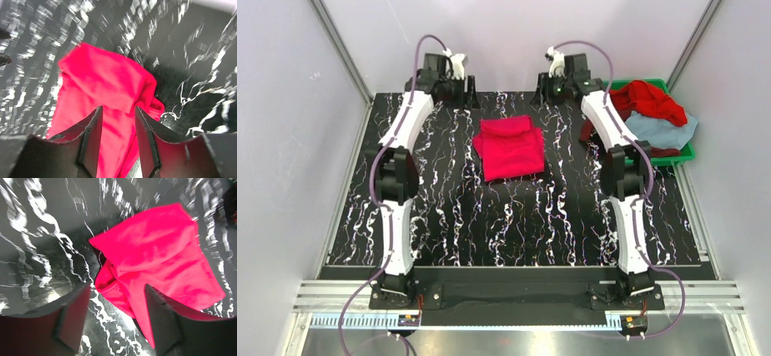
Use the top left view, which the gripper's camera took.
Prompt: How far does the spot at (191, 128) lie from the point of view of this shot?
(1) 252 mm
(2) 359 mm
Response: 1

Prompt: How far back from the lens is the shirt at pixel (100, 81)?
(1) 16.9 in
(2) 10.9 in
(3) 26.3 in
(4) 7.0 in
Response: 2

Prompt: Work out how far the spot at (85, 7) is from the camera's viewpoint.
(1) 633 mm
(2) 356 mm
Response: 2

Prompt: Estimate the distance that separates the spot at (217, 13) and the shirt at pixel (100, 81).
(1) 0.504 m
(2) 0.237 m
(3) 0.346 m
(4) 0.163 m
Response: 2

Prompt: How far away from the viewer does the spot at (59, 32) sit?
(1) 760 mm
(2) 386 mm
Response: 2

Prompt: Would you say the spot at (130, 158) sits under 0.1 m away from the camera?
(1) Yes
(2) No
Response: 2

